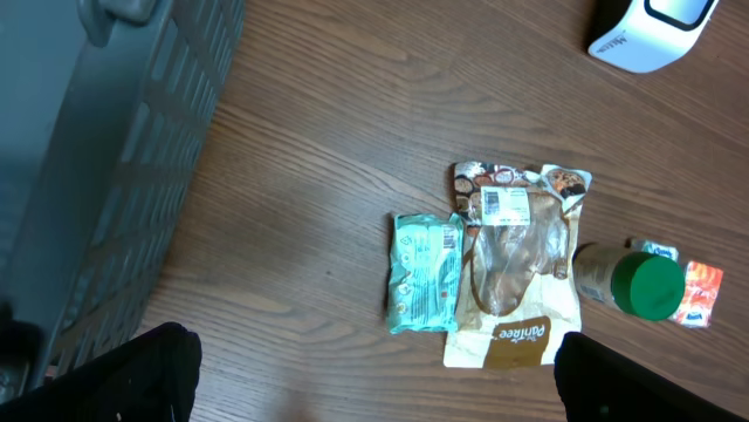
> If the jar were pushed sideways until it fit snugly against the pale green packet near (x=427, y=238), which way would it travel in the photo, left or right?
left
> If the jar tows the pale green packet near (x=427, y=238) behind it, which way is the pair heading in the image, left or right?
right
